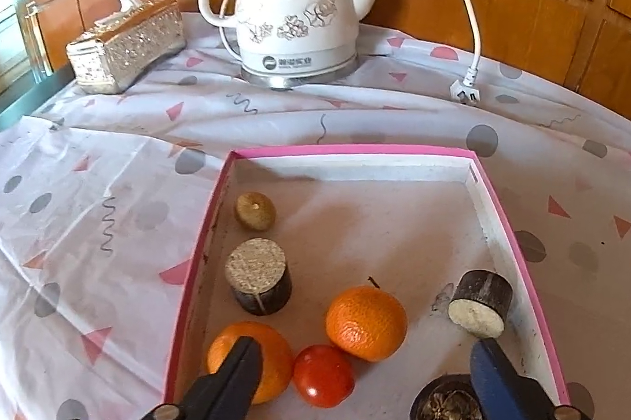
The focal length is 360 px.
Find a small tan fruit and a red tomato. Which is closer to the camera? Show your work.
Small tan fruit: pixel (255, 209), depth ~ 21.8 cm
Red tomato: pixel (323, 375), depth ~ 15.3 cm
Compare the depths: 15.3 < 21.8
Answer: red tomato
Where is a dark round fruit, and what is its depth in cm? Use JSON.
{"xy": [450, 415], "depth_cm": 14.4}
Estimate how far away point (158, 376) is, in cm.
16.6
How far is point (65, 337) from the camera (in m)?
0.169
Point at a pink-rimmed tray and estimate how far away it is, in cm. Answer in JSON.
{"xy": [505, 225], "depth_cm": 21.3}
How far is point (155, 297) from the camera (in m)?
0.198
